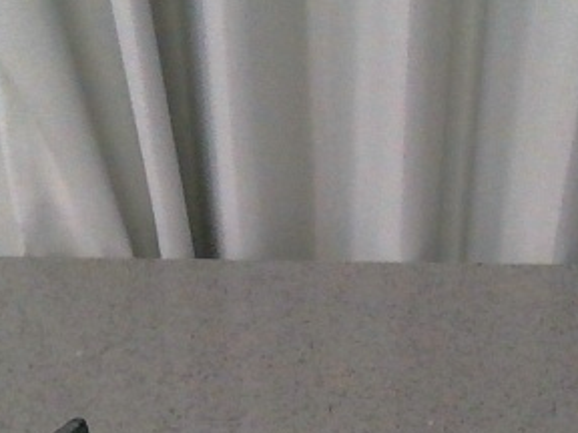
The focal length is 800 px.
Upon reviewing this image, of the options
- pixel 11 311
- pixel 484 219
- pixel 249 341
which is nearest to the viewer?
pixel 249 341

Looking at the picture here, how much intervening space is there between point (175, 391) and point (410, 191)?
265 mm

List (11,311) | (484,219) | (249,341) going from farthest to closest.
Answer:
(484,219) > (11,311) > (249,341)

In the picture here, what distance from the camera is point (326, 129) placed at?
2.295ft

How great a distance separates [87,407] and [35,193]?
24.1cm

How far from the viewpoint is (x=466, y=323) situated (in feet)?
1.976

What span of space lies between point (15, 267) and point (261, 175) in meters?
0.227

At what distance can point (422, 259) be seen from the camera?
2.357 feet

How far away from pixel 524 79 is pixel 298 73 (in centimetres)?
18.6

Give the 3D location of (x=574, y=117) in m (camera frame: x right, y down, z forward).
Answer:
(0.226, -0.078, 0.624)

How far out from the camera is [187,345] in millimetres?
591

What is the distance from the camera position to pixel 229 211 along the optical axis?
2.314ft

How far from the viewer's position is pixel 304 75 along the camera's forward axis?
68.3cm

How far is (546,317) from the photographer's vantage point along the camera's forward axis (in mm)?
606

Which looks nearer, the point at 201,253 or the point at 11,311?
the point at 11,311

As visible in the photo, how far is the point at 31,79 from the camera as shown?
0.637m

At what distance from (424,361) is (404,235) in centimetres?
15.6

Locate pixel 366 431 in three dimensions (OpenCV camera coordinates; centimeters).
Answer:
(4.9, 13.8, 50.1)

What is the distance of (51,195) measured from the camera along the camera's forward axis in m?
0.706

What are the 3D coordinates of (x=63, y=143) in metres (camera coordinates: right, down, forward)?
(-0.183, -0.059, 0.670)

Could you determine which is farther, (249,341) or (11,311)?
(11,311)

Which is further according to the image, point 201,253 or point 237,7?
point 201,253

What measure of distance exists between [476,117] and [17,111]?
1.251ft
